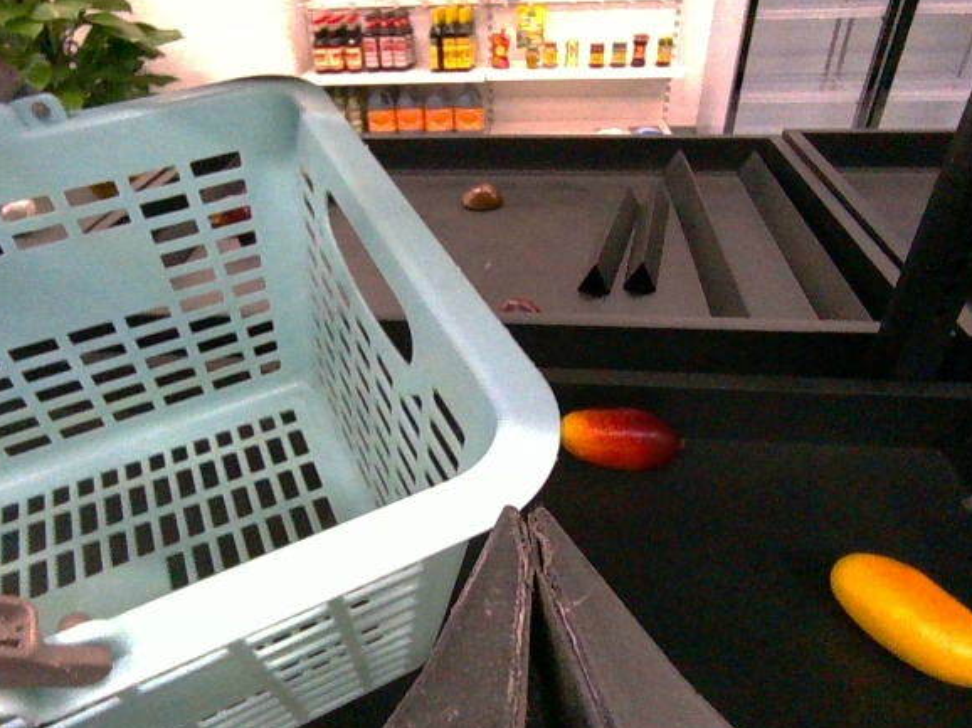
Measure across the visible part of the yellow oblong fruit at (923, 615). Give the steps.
True size ≈ 6.1 cm
Endpoints: (894, 653), (943, 591)
Size in the image = √((943 - 894)² + (653 - 591)²) = 79 px
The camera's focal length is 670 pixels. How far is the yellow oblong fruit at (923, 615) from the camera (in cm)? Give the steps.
Distance from the camera = focal length × true size / size in the image = 670 × 6.1 / 79 = 51.7 cm
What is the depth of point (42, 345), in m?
0.374
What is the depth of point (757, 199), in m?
1.219
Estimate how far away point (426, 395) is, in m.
0.245
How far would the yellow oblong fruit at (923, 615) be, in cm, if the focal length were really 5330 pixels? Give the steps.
Distance from the camera = focal length × true size / size in the image = 5330 × 6.1 / 79 = 411.6 cm
